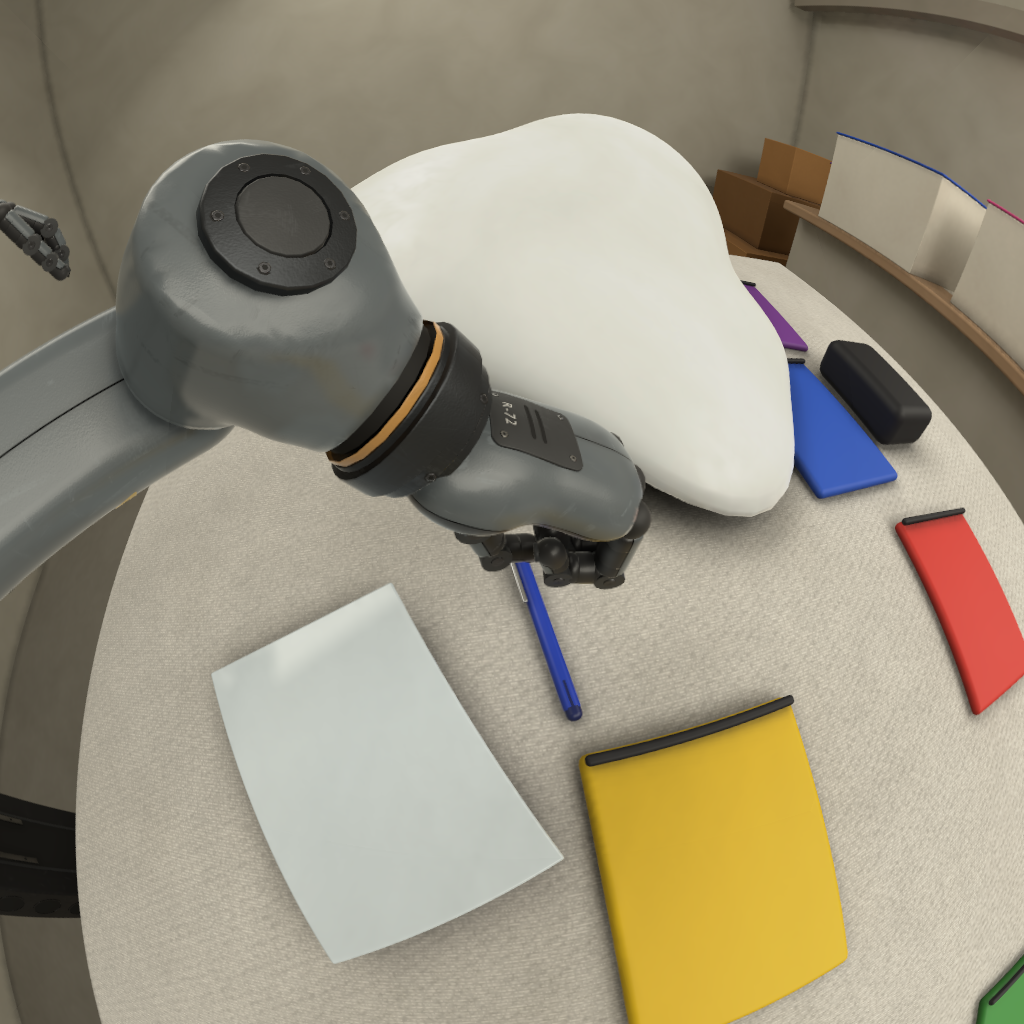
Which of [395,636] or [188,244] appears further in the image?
[395,636]

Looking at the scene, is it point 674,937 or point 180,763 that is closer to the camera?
point 674,937

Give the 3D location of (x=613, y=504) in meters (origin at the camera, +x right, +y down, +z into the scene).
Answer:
(0.040, -0.003, 0.172)

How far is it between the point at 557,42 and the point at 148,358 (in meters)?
2.357

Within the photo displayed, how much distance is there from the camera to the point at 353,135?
1419 millimetres

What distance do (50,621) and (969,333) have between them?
3081 mm

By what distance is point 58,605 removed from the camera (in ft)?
3.505

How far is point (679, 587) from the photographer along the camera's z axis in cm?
34.5

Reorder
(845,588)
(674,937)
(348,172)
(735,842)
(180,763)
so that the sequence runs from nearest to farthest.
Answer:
1. (674,937)
2. (735,842)
3. (180,763)
4. (845,588)
5. (348,172)

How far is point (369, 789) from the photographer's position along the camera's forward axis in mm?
222

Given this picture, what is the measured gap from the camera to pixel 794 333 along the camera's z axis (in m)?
0.608

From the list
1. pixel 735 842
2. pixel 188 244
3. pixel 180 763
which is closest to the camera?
pixel 188 244

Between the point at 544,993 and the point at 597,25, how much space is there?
8.859 ft

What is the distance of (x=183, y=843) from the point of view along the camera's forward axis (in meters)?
0.202

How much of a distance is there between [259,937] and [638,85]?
2737 millimetres

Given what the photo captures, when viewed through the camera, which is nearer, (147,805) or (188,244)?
(188,244)

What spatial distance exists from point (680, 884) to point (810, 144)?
2974mm

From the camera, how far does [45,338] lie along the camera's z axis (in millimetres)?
1139

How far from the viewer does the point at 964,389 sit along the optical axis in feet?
2.268

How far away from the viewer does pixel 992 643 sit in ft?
0.855

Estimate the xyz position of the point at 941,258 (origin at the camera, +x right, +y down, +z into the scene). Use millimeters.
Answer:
(1185, -700, 651)

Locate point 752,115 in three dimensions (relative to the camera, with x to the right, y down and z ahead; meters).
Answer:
(1.284, -2.117, 1.420)

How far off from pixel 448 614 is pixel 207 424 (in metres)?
0.247
